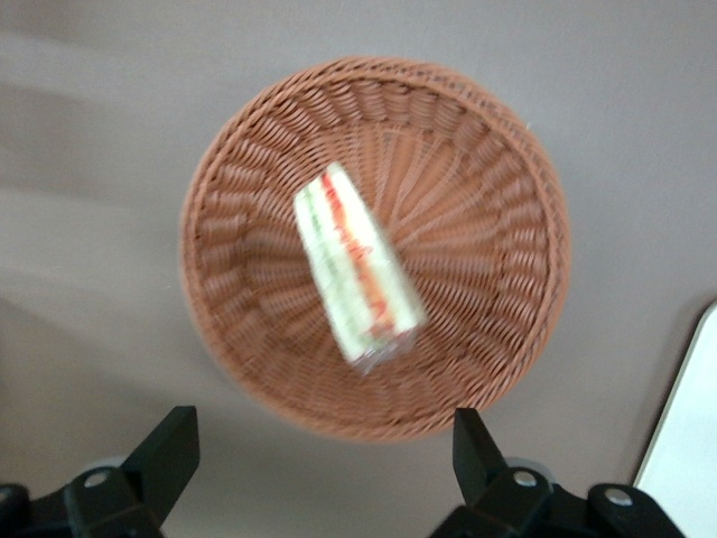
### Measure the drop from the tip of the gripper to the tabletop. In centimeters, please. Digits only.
22.6

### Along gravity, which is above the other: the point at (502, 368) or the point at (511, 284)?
point at (502, 368)

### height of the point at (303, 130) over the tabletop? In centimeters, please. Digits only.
2.0

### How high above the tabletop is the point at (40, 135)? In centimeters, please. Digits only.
0.0

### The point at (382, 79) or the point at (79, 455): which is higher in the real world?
point at (382, 79)

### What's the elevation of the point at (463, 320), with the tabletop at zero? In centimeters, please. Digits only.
1.5

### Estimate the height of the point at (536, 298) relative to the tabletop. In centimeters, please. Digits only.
5.1

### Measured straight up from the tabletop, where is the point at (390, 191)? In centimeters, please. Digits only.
1.5

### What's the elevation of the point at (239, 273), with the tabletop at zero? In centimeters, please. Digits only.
1.8

